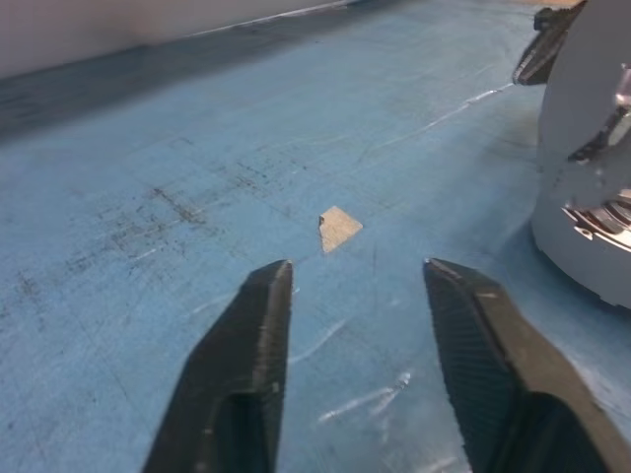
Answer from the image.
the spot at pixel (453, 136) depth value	283 millimetres.
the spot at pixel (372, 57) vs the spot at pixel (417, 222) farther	The spot at pixel (372, 57).
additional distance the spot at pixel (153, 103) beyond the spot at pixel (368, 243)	169 millimetres.
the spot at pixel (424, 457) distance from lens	124 millimetres.
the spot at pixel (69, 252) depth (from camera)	214 millimetres.
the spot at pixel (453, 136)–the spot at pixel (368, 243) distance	134 millimetres.
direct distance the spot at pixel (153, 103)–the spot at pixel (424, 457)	373 millimetres.
